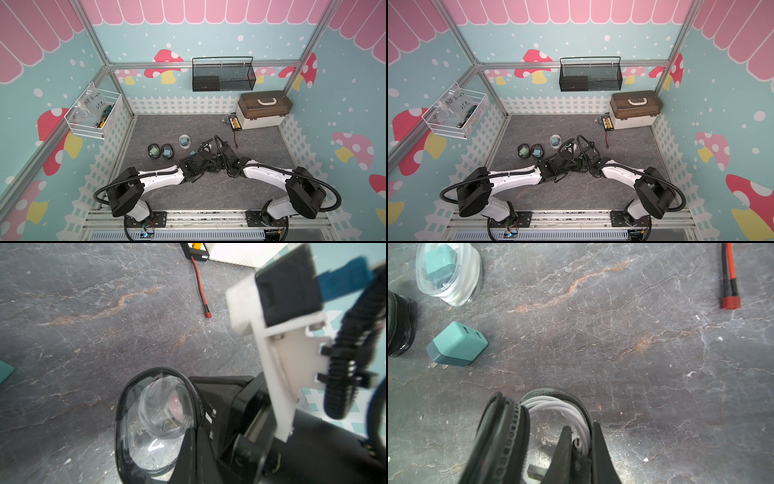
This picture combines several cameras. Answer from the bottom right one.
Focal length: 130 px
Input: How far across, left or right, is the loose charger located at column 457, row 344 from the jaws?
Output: Left by 14.2 cm.
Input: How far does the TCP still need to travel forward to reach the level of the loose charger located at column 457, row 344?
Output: About 8.4 cm.
